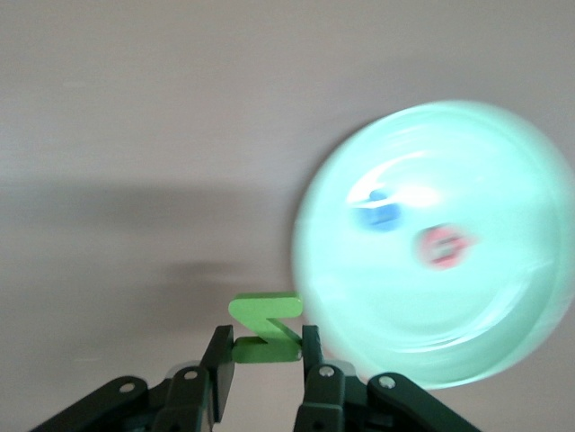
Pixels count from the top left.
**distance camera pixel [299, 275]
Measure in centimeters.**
23.3

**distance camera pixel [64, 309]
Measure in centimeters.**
24.1

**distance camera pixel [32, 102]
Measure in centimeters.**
23.0

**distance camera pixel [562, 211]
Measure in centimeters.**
24.6

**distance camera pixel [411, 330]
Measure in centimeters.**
25.7

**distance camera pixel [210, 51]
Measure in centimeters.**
23.9

